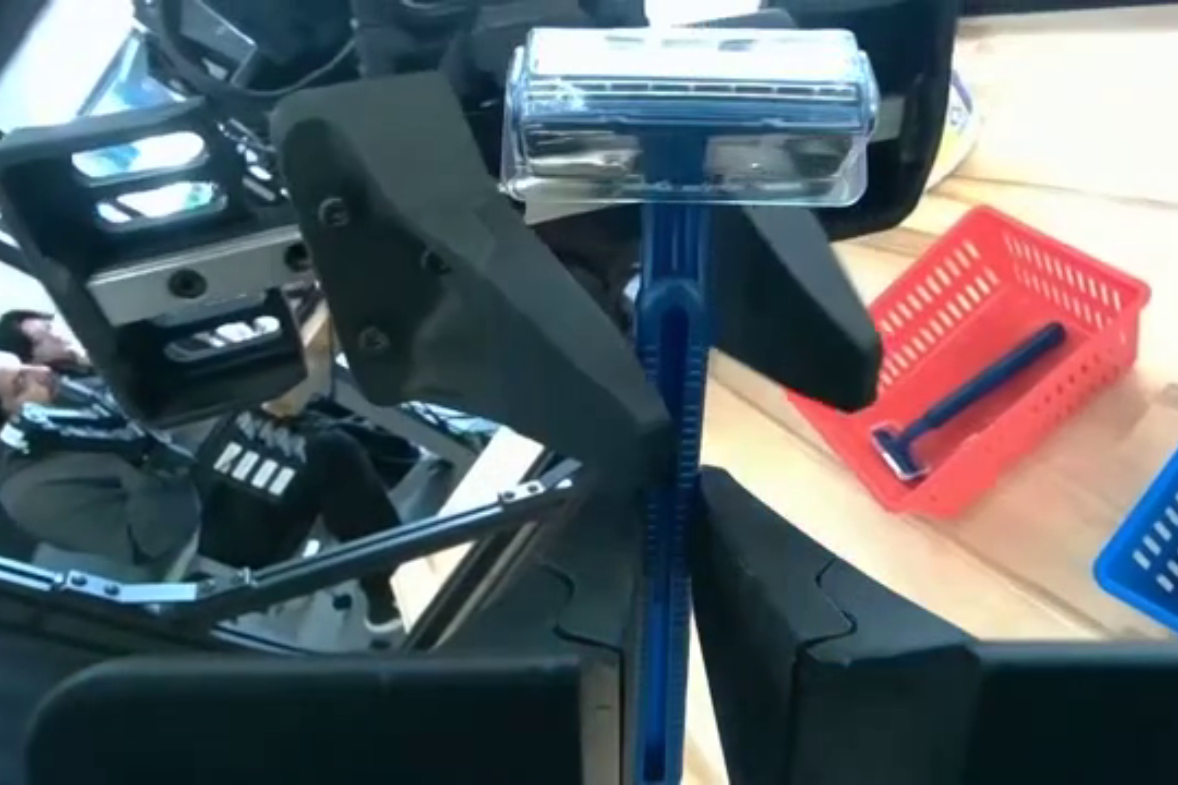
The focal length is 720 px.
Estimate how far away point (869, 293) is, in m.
0.492
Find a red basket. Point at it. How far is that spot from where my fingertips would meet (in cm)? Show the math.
Where the fingertips would meet: pixel (679, 512), depth ≈ 10.9 cm
Red basket: pixel (978, 360), depth ≈ 40.8 cm
Forward = object depth − fingertip depth = 40.8 − 10.9 = 29.9 cm
Right of the fingertips ≈ 20.2 cm
Down from the fingertips ≈ -3.6 cm
Total distance = √(forward² + right² + down²) = √(29.9² + 20.2² + (-3.6)²) = 36.3 cm
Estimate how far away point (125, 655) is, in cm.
47.6
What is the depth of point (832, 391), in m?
0.099
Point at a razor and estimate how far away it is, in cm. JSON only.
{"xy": [679, 131], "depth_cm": 8.0}
